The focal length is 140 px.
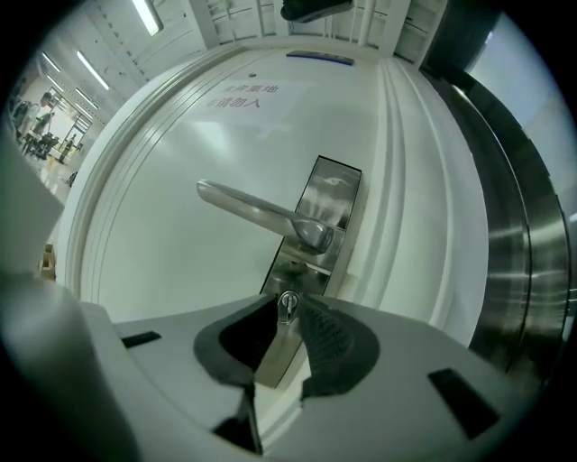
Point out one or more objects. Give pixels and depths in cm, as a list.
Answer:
- steel lever handle [261,216]: 10.6 cm
- small silver key [288,307]: 14.4 cm
- white door [162,235]: 18.2 cm

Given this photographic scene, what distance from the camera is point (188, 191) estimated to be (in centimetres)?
19.7

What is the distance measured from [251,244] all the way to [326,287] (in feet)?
0.345

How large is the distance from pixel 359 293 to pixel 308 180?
0.154 metres

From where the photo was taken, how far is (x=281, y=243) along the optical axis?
169 millimetres

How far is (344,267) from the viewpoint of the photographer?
152 mm

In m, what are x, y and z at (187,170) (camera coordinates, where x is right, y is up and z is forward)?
(-0.189, 0.109, 0.208)

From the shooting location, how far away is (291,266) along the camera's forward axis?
0.495ft

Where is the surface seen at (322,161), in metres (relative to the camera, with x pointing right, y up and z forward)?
(0.050, 0.102, 0.189)

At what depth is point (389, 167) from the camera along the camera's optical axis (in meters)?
0.152

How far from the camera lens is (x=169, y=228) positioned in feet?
0.603

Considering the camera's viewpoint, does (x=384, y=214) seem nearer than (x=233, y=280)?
Yes

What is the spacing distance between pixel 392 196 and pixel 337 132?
0.514 ft

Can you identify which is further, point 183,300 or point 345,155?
point 345,155

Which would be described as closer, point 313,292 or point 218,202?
point 218,202

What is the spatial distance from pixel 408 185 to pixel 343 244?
0.381 ft

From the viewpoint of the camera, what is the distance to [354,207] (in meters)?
0.170

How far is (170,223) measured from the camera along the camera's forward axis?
0.186 m
